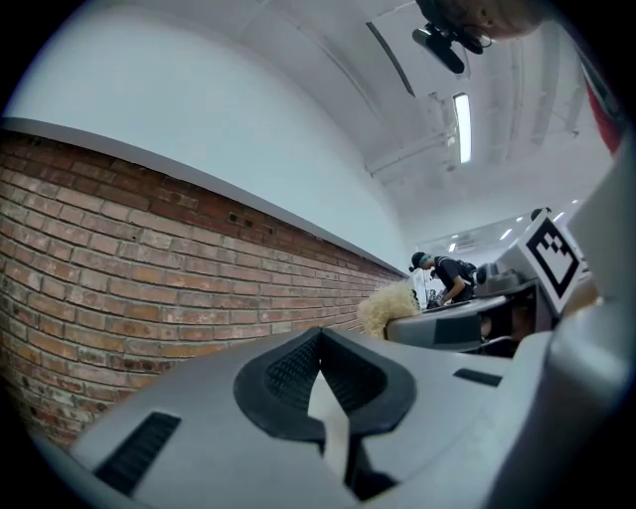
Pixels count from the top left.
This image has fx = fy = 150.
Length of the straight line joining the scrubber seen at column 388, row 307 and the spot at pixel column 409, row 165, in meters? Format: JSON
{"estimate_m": 3.05}
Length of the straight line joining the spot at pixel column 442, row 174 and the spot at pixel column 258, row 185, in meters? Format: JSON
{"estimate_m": 3.44}
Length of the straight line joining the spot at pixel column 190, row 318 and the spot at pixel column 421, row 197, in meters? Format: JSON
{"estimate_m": 4.06}
